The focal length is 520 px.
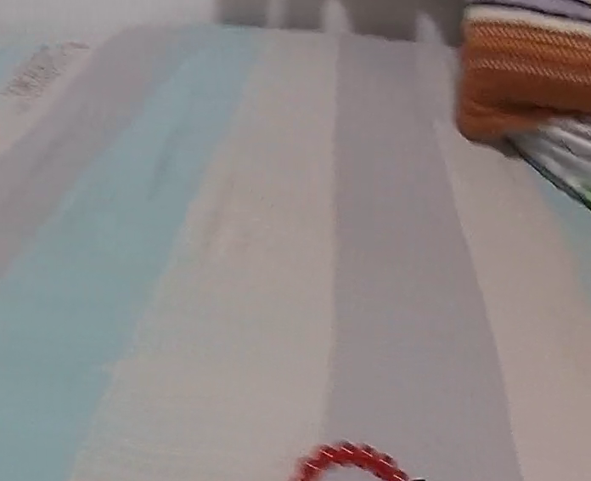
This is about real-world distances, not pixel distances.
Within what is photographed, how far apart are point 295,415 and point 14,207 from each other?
15.26 inches

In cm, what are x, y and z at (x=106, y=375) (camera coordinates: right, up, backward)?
(-13.1, -9.3, -34.0)

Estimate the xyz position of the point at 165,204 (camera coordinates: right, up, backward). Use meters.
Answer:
(-0.133, 0.039, -0.531)

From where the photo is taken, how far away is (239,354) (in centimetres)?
37.2

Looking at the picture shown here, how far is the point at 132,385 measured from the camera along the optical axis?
336 millimetres

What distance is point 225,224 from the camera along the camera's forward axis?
513 mm

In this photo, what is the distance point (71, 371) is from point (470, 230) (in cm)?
43.0

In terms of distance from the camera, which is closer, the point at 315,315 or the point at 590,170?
the point at 315,315

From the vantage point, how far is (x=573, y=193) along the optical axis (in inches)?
26.94

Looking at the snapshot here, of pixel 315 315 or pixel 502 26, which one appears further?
pixel 502 26

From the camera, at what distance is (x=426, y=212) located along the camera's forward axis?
1.894ft

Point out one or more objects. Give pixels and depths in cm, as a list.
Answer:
- striped mattress [171,298]: 41.6 cm

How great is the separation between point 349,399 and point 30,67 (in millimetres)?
841

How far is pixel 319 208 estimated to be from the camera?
0.56 m

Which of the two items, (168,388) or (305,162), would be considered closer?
(168,388)

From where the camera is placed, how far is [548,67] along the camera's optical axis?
0.61 meters

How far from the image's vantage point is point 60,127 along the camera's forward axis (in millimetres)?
677

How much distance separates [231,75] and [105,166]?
1.069 ft
